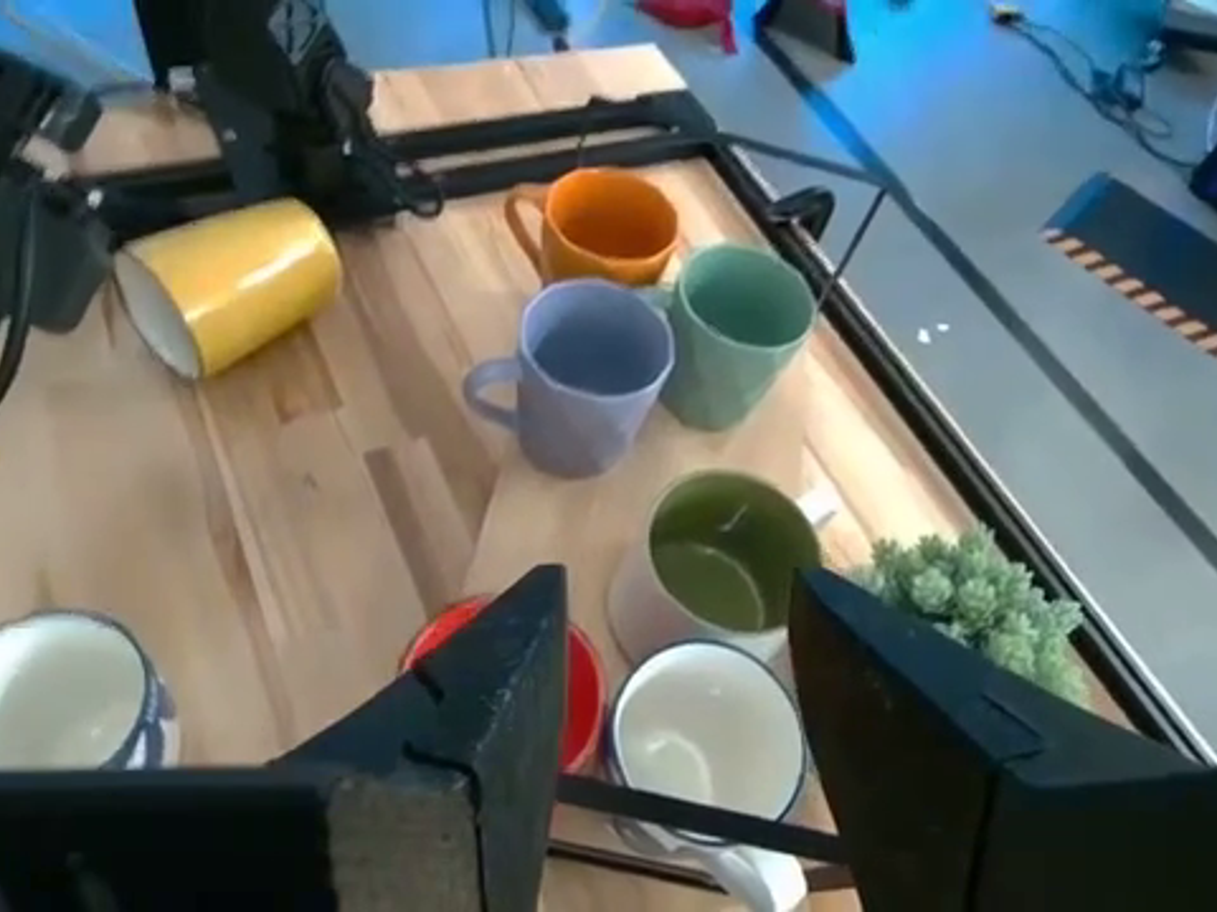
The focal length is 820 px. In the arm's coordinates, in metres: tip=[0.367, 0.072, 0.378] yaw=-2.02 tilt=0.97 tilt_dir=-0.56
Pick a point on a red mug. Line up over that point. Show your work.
Red mug: at (584, 672)
Spot straight below the gripper: (522, 905)
Offset right in the picture ≈ 0.013 m
Offset up in the picture ≈ 0.075 m
Picture right, in the arm's axes = (cos(yaw), sin(yaw)) = (cos(-2.02), sin(-2.02)) = (-0.434, -0.901)
Picture up, in the arm's axes = (-sin(yaw), cos(yaw)) = (0.901, -0.434)
Move = offset right · picture right + offset up · picture up = 0.013 · (-0.434, -0.901) + 0.075 · (0.901, -0.434) = (0.062, -0.044) m
Target = tip + move = (0.367, 0.072) + (0.062, -0.044) = (0.429, 0.028) m
Length of the move = √(0.062² + (-0.044)²) = 0.076 m
Lined up before the move (within 0.02 m)? 0.076 ≥ 0.02, so no
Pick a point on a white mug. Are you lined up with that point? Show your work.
White mug: at (49, 697)
Spot straight below the gripper: (522, 905)
Offset right in the picture ≈ -0.222 m
Offset up in the picture ≈ 0.069 m
Picture right, in the arm's axes = (cos(yaw), sin(yaw)) = (cos(-2.02), sin(-2.02)) = (-0.434, -0.901)
Picture up, in the arm's axes = (-sin(yaw), cos(yaw)) = (0.901, -0.434)
Move = offset right · picture right + offset up · picture up = -0.222 · (-0.434, -0.901) + 0.069 · (0.901, -0.434) = (0.159, 0.170) m
Target = tip + move = (0.367, 0.072) + (0.159, 0.170) = (0.526, 0.242) m
Length of the move = √(0.159² + 0.170²) = 0.233 m
Lined up (within 0.02 m)? 0.233 ≥ 0.02, so no
